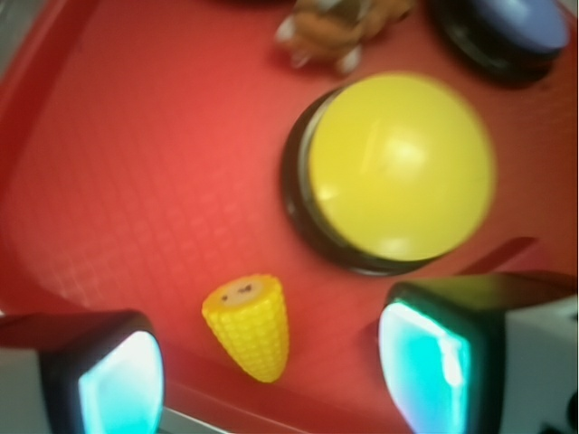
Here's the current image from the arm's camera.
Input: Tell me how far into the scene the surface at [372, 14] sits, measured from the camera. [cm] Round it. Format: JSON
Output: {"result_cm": 12}
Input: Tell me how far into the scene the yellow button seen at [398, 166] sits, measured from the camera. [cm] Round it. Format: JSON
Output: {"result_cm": 11}
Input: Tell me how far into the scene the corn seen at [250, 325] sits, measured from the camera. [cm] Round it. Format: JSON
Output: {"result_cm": 11}
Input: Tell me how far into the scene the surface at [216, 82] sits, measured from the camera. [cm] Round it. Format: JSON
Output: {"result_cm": 14}
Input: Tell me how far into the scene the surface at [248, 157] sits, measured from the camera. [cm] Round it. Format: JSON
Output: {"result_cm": 14}
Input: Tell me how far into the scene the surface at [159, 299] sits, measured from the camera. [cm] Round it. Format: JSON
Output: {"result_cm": 13}
